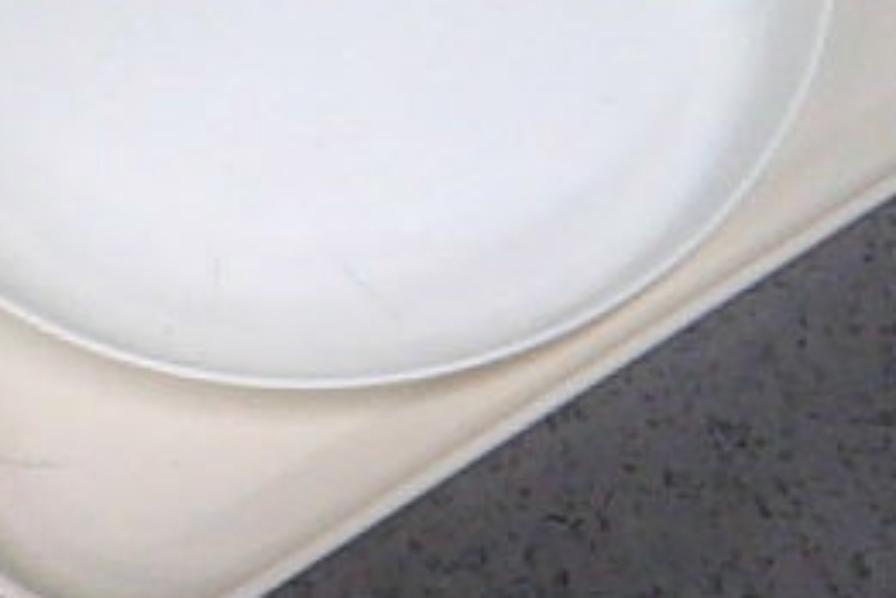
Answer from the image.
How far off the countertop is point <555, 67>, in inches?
~0.0 inches
